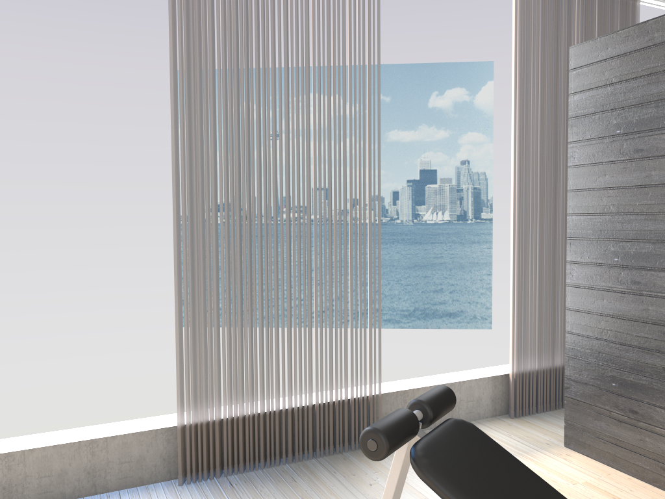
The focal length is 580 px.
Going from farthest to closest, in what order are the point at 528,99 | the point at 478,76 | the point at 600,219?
1. the point at 478,76
2. the point at 528,99
3. the point at 600,219

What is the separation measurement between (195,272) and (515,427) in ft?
6.91

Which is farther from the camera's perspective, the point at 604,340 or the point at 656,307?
the point at 604,340

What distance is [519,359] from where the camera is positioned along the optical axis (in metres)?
3.58

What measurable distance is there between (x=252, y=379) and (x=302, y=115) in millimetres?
1342

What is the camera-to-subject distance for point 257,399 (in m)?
2.88

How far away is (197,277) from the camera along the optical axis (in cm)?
270

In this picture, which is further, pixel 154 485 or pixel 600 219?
pixel 600 219

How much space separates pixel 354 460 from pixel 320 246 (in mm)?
1120

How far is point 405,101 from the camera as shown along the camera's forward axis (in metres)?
31.8

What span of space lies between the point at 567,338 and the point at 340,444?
1342 millimetres

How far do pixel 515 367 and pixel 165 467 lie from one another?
7.03 ft

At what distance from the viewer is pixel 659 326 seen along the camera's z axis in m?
2.62

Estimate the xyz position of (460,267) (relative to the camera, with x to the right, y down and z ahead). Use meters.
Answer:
(7.13, 0.99, 32.01)

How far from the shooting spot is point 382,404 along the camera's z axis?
326 centimetres

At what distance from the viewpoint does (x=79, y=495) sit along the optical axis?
259 centimetres

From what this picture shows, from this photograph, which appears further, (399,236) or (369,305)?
(399,236)

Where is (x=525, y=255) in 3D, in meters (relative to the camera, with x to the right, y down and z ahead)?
(1.20, 0.04, 3.57)

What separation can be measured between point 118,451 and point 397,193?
30.1 m

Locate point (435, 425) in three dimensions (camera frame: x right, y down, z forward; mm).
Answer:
(612, 1045, 3425)

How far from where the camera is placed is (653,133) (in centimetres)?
262

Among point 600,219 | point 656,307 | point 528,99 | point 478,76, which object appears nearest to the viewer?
point 656,307

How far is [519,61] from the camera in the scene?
349 cm
